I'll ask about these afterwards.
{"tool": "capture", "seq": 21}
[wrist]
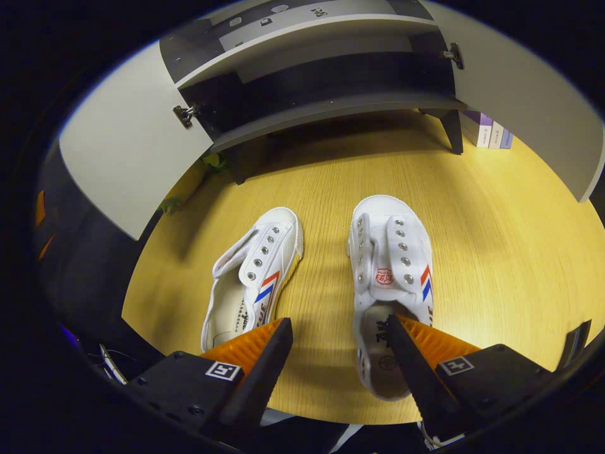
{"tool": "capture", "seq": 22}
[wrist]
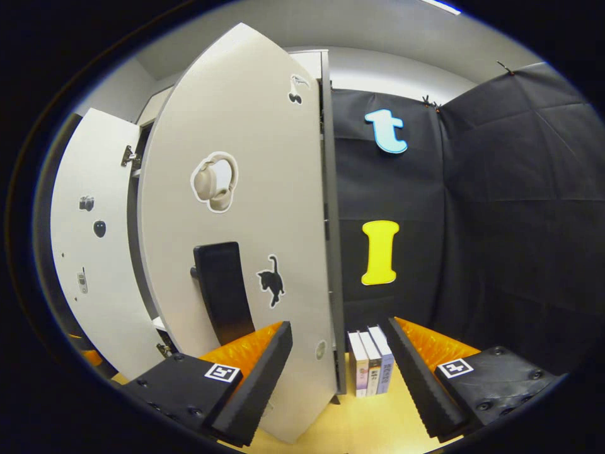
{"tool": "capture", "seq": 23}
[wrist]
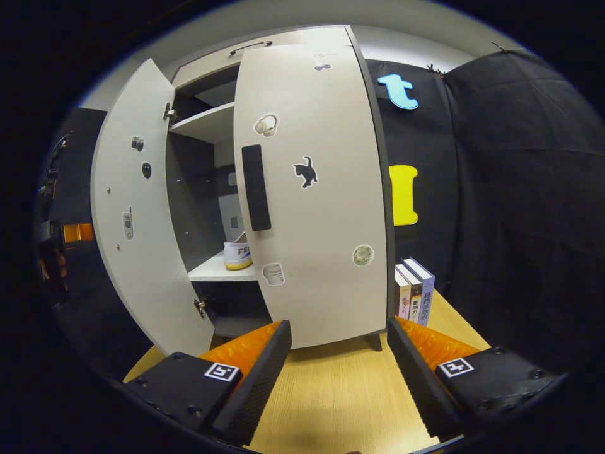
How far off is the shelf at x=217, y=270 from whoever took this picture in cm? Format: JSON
{"estimate_cm": 48.0}
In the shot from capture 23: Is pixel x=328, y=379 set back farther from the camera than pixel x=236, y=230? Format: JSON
{"estimate": false}
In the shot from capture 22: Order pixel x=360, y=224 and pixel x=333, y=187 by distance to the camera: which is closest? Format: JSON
{"estimate": "pixel x=333, y=187"}
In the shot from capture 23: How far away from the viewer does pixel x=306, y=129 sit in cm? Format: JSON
{"estimate_cm": 31.0}
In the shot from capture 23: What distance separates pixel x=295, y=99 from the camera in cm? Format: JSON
{"estimate_cm": 29.4}
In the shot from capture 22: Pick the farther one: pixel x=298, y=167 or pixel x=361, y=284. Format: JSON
{"estimate": "pixel x=361, y=284"}
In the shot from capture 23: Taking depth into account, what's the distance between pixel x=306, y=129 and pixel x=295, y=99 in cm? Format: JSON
{"estimate_cm": 7.7}
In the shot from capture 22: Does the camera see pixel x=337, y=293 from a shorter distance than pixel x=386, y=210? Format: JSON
{"estimate": true}
